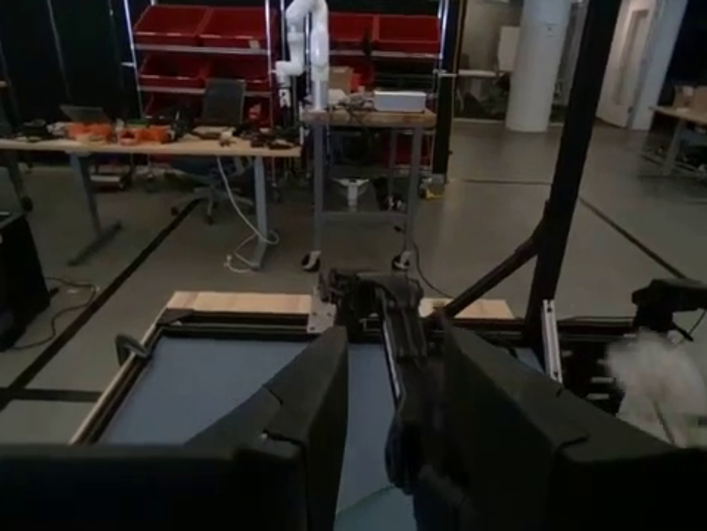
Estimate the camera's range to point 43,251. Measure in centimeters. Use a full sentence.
Relative to the camera, point 43,251 sits at a depth of 316.3 cm.
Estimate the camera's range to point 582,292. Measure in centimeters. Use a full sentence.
Relative to the camera, point 582,292 sits at a depth of 286.0 cm.
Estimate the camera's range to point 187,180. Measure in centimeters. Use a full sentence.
Relative to the camera, point 187,180 sits at a depth of 451.6 cm.
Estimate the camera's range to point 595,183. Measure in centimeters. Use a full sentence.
Relative to the camera, point 595,183 sits at a depth of 492.5 cm.
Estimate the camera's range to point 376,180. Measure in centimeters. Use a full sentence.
Relative to the camera, point 376,180 sits at a depth of 359.4 cm.
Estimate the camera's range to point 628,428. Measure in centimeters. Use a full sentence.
Relative to the camera, point 628,428 sits at a depth of 6.2 cm.
